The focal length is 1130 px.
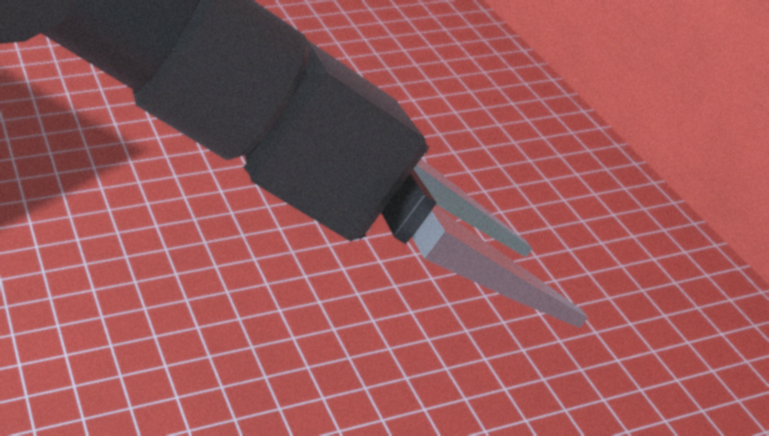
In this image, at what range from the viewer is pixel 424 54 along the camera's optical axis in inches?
39.76

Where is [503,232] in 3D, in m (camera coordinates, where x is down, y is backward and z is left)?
(0.006, -0.484, -0.051)

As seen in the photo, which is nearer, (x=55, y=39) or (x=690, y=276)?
(x=55, y=39)

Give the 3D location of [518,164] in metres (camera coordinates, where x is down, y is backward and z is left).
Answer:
(-0.041, -0.881, -0.104)

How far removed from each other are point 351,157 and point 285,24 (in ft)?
0.172

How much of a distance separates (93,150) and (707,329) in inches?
18.13

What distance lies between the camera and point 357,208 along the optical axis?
404 mm

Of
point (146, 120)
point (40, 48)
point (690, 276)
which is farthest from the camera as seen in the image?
point (40, 48)

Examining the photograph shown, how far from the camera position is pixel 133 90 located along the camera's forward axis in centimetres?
39.0

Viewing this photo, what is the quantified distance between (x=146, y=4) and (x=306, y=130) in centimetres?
6.7

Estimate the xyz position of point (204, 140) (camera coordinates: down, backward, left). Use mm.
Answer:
(-27, -394, 63)

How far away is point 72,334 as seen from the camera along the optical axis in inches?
27.20

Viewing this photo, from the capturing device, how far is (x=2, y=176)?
81.2 centimetres

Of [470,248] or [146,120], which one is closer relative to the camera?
[470,248]

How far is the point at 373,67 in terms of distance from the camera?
3.224ft

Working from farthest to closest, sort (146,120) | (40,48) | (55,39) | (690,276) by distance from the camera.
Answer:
1. (40,48)
2. (146,120)
3. (690,276)
4. (55,39)

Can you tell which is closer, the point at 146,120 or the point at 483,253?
the point at 483,253

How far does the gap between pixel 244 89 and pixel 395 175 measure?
63 millimetres

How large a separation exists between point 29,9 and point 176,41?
0.047m

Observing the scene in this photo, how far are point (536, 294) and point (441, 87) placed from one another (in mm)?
575

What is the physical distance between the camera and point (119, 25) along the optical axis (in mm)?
368

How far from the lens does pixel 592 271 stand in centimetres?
78.3

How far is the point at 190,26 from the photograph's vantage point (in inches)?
14.66
